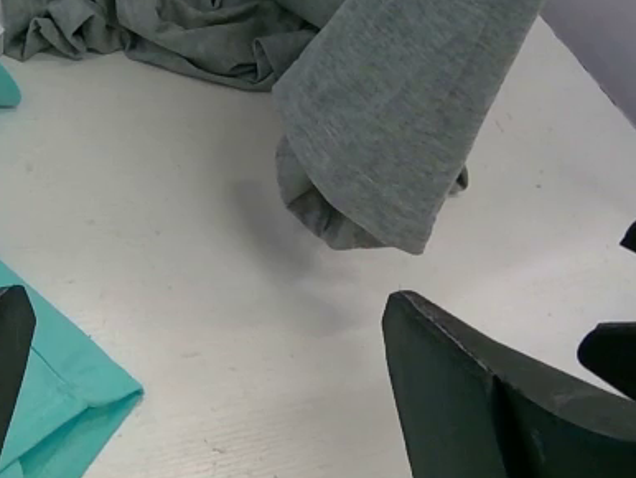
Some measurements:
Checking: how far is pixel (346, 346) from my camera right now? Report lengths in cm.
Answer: About 40.4 cm.
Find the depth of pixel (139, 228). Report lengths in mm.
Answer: About 389 mm.
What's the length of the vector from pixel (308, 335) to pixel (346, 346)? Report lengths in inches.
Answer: About 1.0 in.
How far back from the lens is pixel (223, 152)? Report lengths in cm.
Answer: About 45.5 cm.
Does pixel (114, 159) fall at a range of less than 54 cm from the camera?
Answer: Yes.
